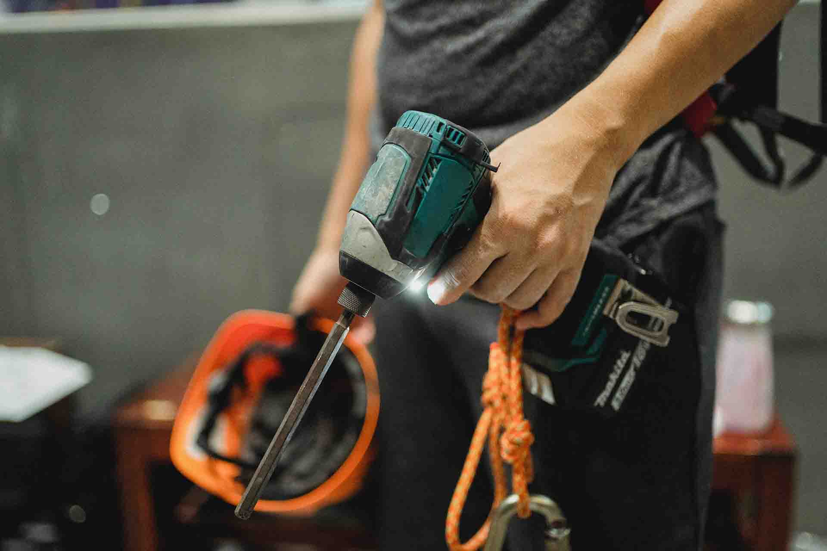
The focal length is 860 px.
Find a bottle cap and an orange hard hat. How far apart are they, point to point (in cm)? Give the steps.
Bottle cap: pixel (748, 312), depth ≈ 99.9 cm
Orange hard hat: pixel (260, 404), depth ≈ 103.8 cm
Difference across the image ≈ 58.6 cm
Depth difference = 103.8 - 99.9 = 3.9 cm
Straight-line distance = √(difference across the image² + depth difference²) = √(58.6² + 3.9²) = 58.7 cm
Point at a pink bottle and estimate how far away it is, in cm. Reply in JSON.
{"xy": [745, 368], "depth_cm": 100.0}
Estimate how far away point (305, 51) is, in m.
1.198
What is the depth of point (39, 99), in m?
1.268
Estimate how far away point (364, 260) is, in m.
0.568
